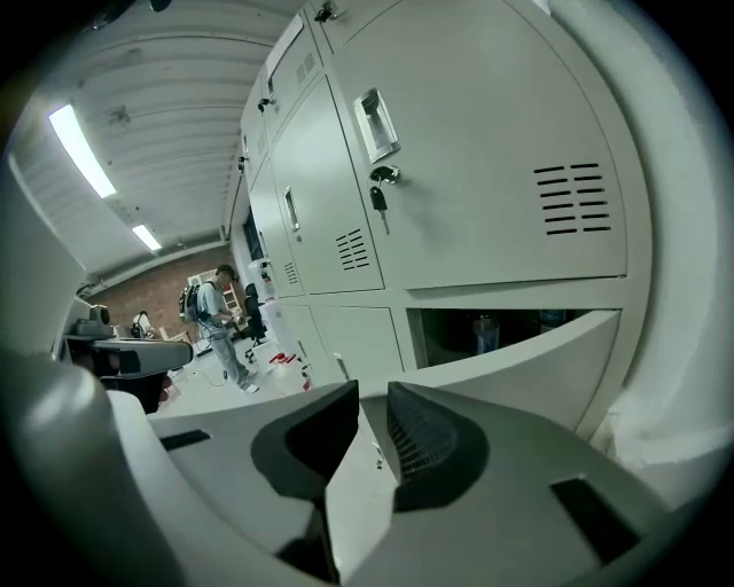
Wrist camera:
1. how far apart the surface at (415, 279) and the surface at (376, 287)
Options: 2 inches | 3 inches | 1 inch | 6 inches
3 inches
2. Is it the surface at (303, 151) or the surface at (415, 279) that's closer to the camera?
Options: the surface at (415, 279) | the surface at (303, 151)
the surface at (415, 279)
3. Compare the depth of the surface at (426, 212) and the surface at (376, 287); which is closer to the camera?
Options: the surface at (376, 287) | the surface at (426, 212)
the surface at (426, 212)
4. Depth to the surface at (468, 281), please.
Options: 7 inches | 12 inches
7 inches
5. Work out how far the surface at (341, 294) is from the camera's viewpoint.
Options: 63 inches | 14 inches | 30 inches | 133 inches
14 inches
